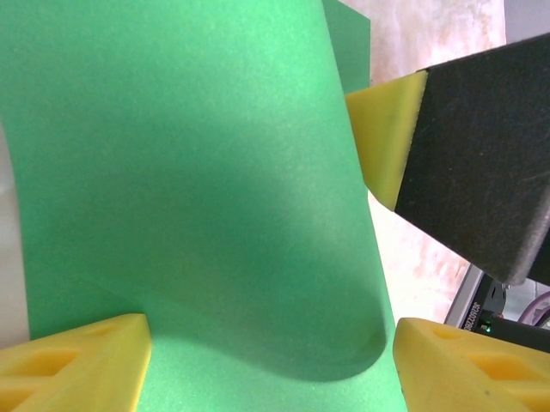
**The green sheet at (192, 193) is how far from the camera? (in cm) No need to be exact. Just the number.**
9

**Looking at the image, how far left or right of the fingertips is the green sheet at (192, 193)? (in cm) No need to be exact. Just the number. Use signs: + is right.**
-2

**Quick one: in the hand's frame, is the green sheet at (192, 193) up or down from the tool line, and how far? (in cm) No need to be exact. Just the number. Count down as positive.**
-4

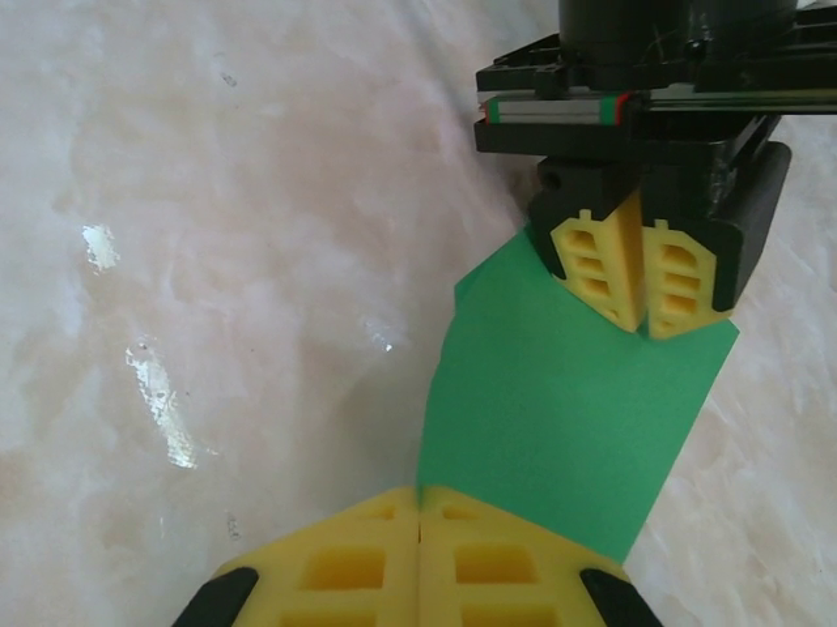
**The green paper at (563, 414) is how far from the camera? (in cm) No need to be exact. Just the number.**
16

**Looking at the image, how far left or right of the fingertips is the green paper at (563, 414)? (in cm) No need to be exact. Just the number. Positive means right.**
5

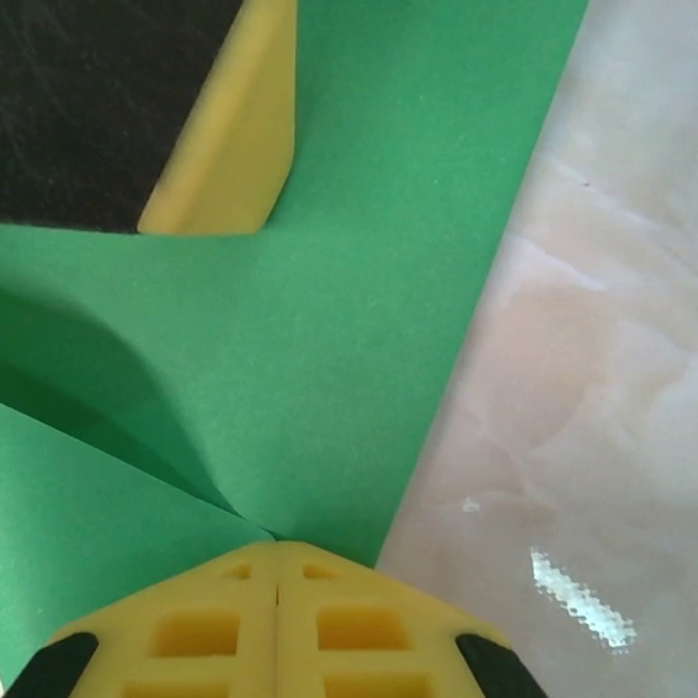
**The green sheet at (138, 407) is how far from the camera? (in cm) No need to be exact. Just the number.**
10

